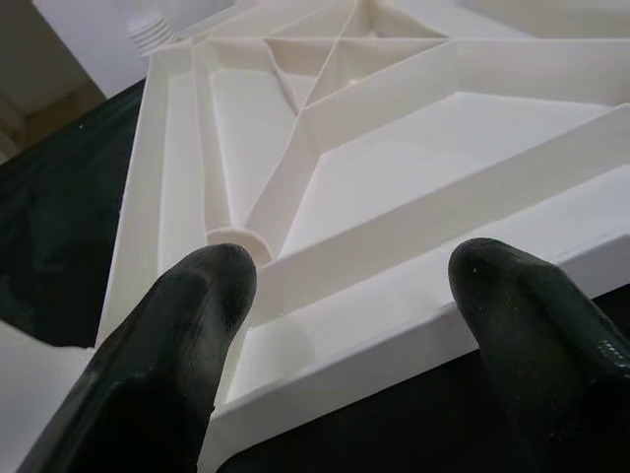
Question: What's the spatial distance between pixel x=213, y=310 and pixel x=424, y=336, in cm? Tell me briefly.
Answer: About 5.8 cm, straight-line.

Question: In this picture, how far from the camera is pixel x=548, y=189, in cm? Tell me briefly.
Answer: Looks like 14.1 cm.

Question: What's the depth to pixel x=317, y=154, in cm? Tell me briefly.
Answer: Around 20.9 cm.

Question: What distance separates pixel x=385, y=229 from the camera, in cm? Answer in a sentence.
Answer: The depth is 14.0 cm.

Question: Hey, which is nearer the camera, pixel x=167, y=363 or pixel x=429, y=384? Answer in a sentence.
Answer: Pixel x=167, y=363 is nearer.

